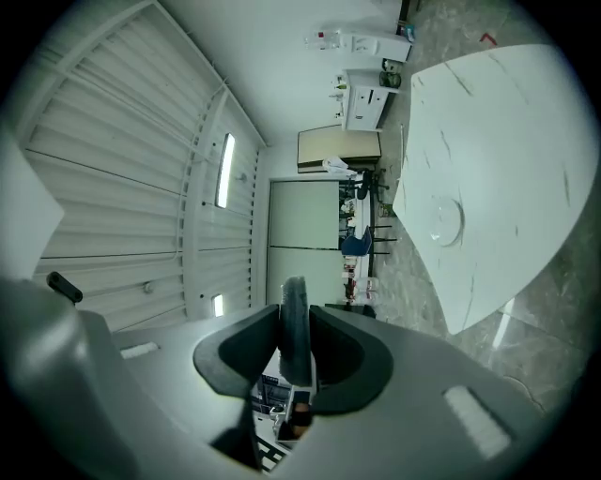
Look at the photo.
(1) Pixel (420,287) from pixel (240,301), distance?
A. 5.10 m
B. 3.44 m
C. 2.32 m
D. 1.56 m
Solution: B
(2) Which sits in front relative to the camera, pixel (420,287) or pixel (362,184)?
A. pixel (420,287)
B. pixel (362,184)
Solution: A
(3) Could you check which is nearer to the camera, pixel (282,172) or pixel (377,310)?
A. pixel (282,172)
B. pixel (377,310)
Solution: B
(4) How far is pixel (240,301) from me, looking through this camera?
A. 1.89 m
B. 3.10 m
C. 5.07 m
D. 1.16 m
Solution: B
(5) What's the camera's distance to pixel (317,255)?
A. 3.57 m
B. 5.94 m
Solution: A
